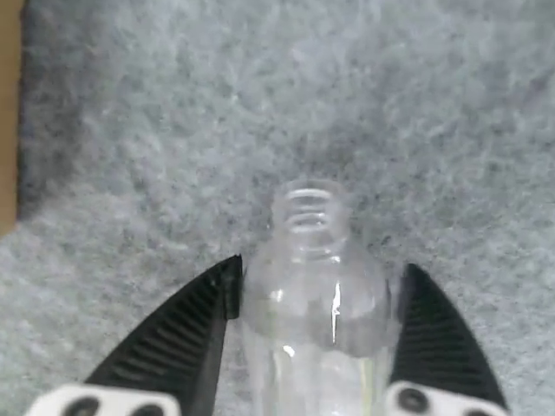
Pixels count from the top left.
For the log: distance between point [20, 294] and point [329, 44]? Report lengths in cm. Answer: about 13.7 cm
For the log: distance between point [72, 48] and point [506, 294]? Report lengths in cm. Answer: about 15.7 cm
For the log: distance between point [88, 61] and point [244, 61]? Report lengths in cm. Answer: about 4.4 cm
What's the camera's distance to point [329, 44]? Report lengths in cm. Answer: about 10.7 cm
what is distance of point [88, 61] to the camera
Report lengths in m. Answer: about 0.110 m
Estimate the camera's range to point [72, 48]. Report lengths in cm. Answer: about 10.8 cm
